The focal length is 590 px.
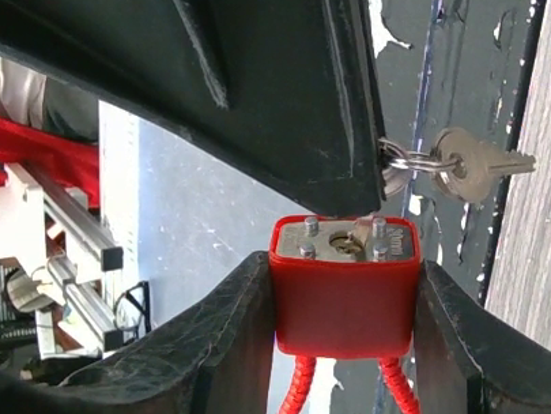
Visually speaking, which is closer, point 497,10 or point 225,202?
point 497,10

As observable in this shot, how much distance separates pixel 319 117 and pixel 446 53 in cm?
23.3

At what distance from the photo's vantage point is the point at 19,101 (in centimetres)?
97.8

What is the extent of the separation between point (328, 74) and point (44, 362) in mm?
3633

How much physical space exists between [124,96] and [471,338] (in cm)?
6.8

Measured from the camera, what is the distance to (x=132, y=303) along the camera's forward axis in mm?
691

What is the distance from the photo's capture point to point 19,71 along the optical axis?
95.0 centimetres

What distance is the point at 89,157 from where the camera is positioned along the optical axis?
1012 mm

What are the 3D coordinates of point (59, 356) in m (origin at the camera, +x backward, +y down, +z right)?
(-3.432, 0.819, -1.173)

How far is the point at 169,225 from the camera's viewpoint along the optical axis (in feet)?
2.06

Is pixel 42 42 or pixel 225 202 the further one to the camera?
pixel 225 202

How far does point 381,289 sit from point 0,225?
922 mm

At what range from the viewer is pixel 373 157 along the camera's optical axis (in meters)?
0.10

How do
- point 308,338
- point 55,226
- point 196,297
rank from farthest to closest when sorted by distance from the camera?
1. point 55,226
2. point 196,297
3. point 308,338

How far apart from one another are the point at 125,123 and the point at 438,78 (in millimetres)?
454

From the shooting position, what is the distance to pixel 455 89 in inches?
12.02

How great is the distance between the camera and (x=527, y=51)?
0.27 metres

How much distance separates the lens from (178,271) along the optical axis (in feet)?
2.05

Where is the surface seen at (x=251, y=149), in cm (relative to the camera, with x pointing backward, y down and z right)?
(-10.7, -1.0, -0.4)

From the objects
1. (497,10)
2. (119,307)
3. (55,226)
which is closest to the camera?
(497,10)

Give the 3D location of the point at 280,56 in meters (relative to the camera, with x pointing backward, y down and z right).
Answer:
(-0.094, -0.024, 0.001)

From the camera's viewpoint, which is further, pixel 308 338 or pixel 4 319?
pixel 4 319

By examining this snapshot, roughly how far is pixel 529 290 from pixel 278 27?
9.47 inches
